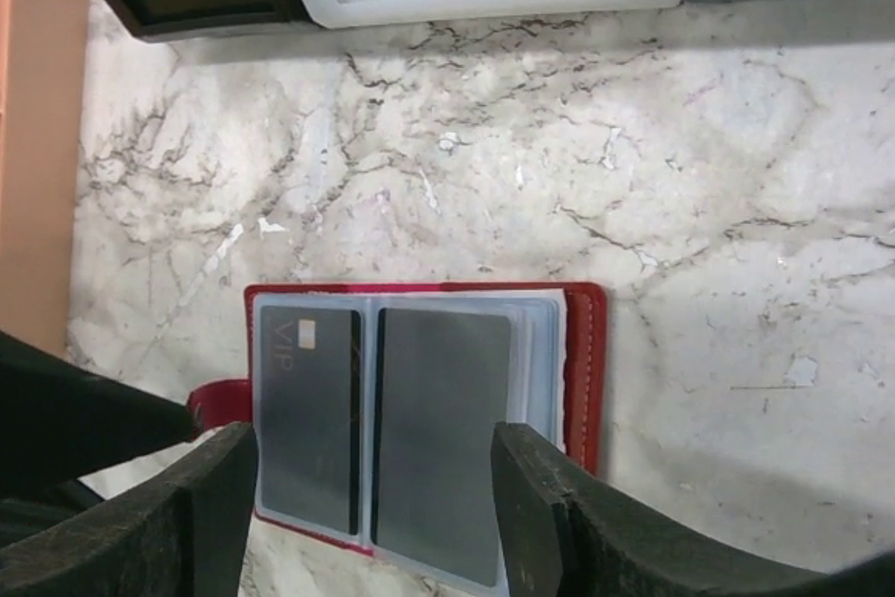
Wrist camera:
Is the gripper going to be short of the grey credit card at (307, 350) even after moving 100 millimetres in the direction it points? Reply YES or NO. NO
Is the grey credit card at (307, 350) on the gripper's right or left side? left
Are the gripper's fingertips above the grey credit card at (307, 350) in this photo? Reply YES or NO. NO
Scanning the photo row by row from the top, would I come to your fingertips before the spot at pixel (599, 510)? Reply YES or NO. YES
